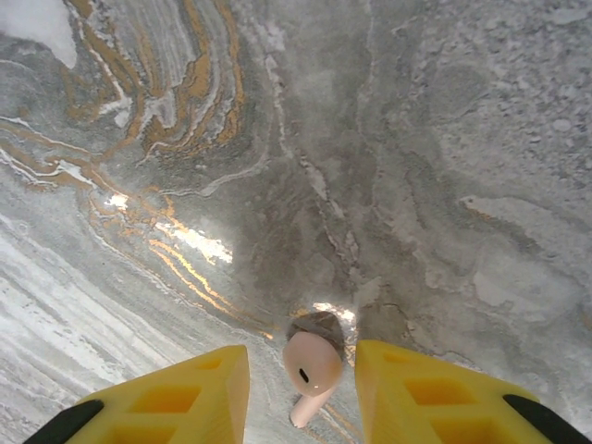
What's the depth of point 572,250 in this frame? Reply in plain English. The camera is separated from point 572,250 by 83 mm.
The table at 462,139 is how far from the camera? Reply in plain English. In camera coordinates, the table at 462,139 has a depth of 79 mm.
how far away is point 161,325 from the camera in this shot
Reply in plain English. The distance between the lens and point 161,325 is 109 mm.
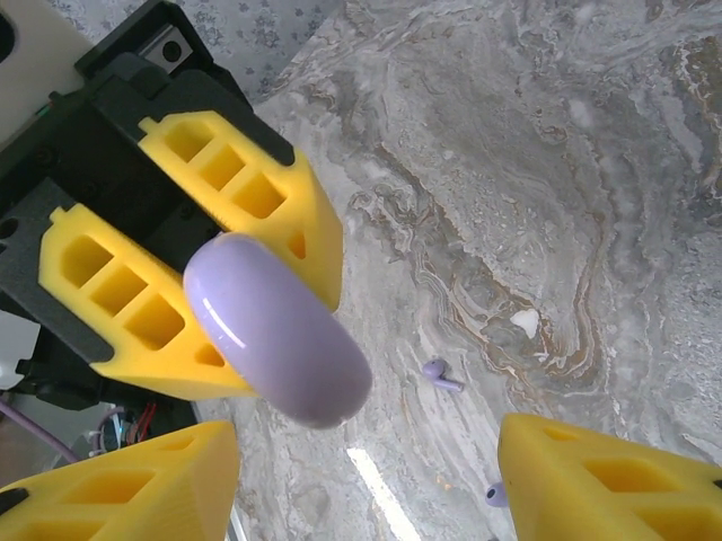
What's the depth of the marbled table at 586,169 in this frame? Reply in plain English. The camera is separated from the marbled table at 586,169 by 334 mm.
Point 69,285 is how far from the camera? Reply in plain English. In camera coordinates, point 69,285 has a depth of 99 mm.
how far away is point 640,453 from the camera in this shot
Reply in plain English. The distance between the lens and point 640,453 is 70 mm.
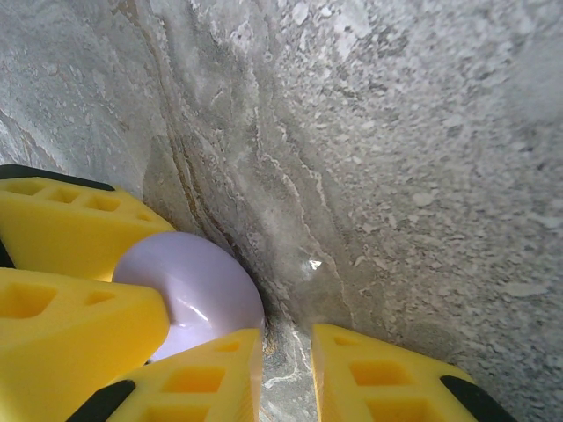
What's the depth of the case at 189,294 in this frame? Reply in plain English. The camera is separated from the case at 189,294 by 86 mm.
Point 161,313 is how far from the camera? Reply in plain English. In camera coordinates, point 161,313 has a depth of 85 mm.
how far away is point 372,231 from the camera in this shot
Reply in plain English. The distance between the lens and point 372,231 is 75 mm.
